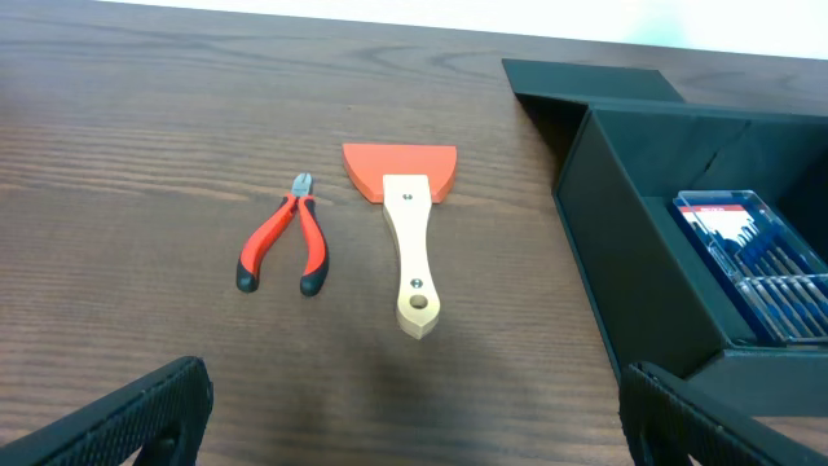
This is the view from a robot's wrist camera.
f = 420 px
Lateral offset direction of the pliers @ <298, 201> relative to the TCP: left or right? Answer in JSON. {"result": "left"}
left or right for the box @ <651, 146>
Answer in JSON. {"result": "right"}
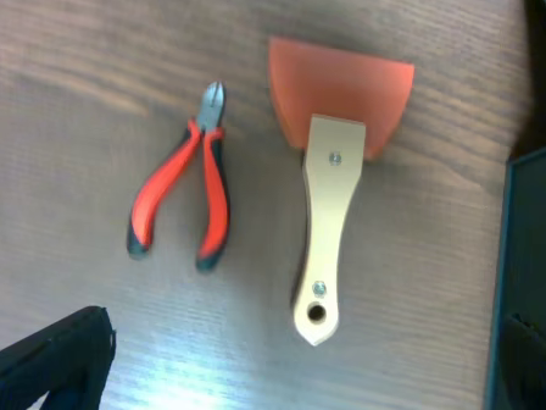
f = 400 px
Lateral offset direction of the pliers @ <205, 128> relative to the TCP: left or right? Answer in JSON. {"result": "left"}
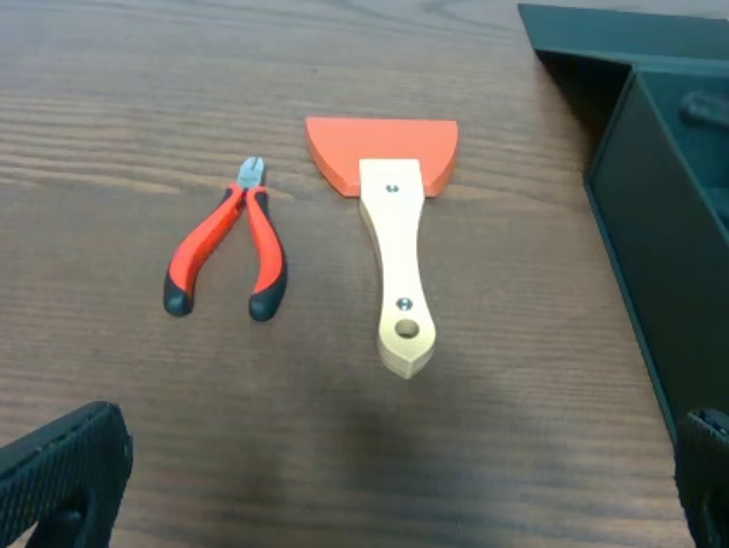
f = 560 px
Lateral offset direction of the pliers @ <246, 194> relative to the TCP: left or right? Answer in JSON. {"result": "left"}
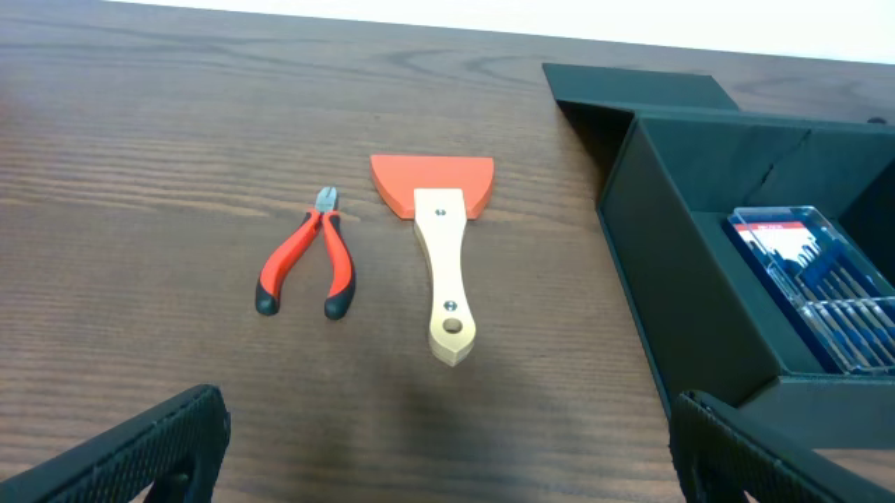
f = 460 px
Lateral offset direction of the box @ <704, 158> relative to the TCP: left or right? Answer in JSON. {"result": "right"}
